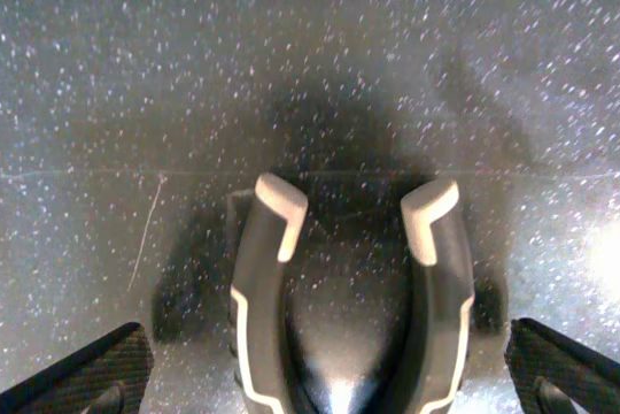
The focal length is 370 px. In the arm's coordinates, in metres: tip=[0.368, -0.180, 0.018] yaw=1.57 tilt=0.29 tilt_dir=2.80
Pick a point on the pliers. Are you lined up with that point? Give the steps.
Pliers: pixel (418, 392)
Going straight down, the gripper lands at: (321, 335)
Gap right in the picture ≈ 0.023 m
Gap up in the picture ≈ -0.006 m
Picture right, in the arm's axes = (cos(yaw), sin(yaw)) = (cos(1.57), sin(1.57)) = (0.001, 1.000)
Picture up, in the arm's axes = (-sin(yaw), cos(yaw)) = (-1.000, 0.001)
Move = gap right * picture right + gap up * picture up = 0.023 * (0.001, 1.000) + (-0.006) * (-1.000, 0.001) = (0.006, 0.023) m
New position = tip + move = (0.368, -0.180) + (0.006, 0.023) = (0.374, -0.157) m
Distance to move = sqrt(0.006^2 + 0.023^2) = 0.024 m
Lined up (within 0.02 m)? 0.024 >= 0.02, so no
